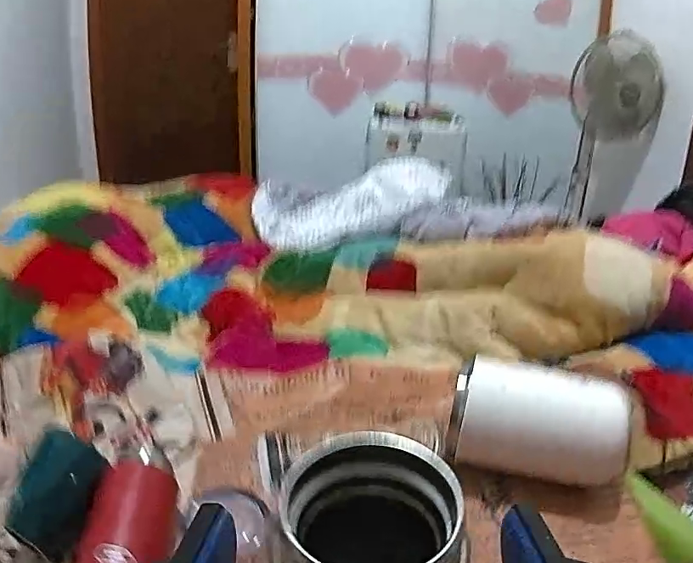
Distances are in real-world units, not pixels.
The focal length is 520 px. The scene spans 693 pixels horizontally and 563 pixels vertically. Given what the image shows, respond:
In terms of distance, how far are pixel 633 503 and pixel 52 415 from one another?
64.1 centimetres

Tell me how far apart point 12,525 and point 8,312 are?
1.638ft

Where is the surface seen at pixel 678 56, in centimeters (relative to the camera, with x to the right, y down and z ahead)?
(117.3, -89.3, 150.4)

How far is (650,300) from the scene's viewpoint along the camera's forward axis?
0.707 meters

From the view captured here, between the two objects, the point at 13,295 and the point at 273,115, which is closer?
the point at 13,295

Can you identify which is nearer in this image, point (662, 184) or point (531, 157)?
point (662, 184)

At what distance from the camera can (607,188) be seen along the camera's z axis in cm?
208.4

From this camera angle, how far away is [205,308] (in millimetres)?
801

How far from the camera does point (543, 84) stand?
2.055 metres

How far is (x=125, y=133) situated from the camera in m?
2.582

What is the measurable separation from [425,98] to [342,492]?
83.86 inches

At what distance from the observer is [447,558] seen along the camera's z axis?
120mm

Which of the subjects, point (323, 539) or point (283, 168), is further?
point (283, 168)

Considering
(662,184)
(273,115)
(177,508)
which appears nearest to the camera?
(177,508)

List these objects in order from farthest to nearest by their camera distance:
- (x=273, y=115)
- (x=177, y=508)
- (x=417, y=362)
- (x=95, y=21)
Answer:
1. (x=95, y=21)
2. (x=273, y=115)
3. (x=417, y=362)
4. (x=177, y=508)

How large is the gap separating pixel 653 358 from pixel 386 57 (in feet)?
5.652

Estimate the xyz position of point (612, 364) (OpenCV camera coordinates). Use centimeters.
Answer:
(37.1, 10.4, 65.5)

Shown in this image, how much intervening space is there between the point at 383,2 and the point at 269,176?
2.880 feet

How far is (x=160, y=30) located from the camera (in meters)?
2.365

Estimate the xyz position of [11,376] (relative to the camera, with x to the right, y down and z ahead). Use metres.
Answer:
(-0.470, 0.109, 0.614)

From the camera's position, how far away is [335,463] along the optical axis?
14.7 cm

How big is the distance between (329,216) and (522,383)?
744mm

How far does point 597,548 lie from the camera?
12.51 inches
